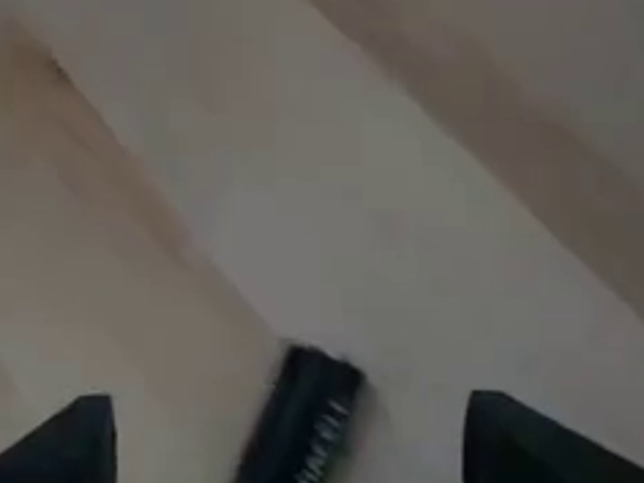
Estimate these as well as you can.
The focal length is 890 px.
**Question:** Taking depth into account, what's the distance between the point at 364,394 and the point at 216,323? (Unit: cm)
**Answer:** It's about 3.1 centimeters.

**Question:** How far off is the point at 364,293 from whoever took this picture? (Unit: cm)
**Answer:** Depth: 15.8 centimeters.

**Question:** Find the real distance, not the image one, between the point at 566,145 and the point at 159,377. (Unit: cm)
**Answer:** About 8.2 centimeters, straight-line.

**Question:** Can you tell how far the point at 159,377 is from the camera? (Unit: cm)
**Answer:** Maybe 16.3 centimeters.

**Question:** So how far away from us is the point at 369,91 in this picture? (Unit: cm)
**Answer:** The depth is 17.0 centimeters.

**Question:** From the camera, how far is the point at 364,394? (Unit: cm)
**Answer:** I'd say 15.1 centimeters.

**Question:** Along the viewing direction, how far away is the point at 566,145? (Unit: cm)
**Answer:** 15.7 centimeters from the camera.

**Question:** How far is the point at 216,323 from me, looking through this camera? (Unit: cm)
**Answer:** It's roughly 16.3 centimeters from the lens.

